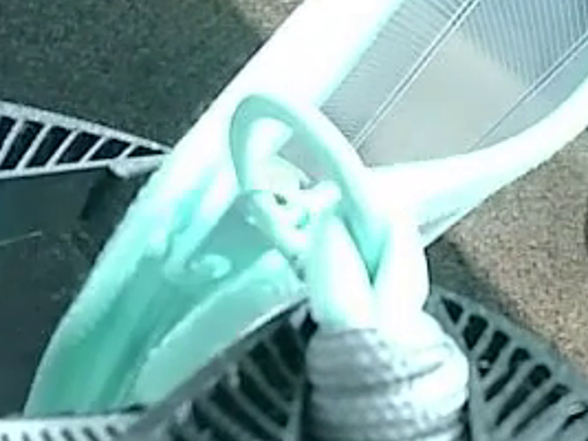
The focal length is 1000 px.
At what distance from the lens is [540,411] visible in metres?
0.106

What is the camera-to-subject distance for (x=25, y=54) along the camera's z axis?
0.389m

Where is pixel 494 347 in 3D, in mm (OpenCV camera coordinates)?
(24, 15, 119)

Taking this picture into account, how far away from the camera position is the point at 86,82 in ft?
1.278

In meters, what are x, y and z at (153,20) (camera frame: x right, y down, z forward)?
(-0.055, -0.079, 0.402)

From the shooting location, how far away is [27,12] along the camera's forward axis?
0.395 m

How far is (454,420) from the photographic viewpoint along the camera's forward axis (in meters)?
0.108

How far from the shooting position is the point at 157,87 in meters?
0.394

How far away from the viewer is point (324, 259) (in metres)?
0.120

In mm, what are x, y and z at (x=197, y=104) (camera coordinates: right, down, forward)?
(-37, -45, 393)

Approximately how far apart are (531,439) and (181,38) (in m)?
0.322

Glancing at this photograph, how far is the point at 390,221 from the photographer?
123 millimetres

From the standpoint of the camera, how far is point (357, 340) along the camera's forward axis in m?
0.112

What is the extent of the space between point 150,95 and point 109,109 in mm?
16
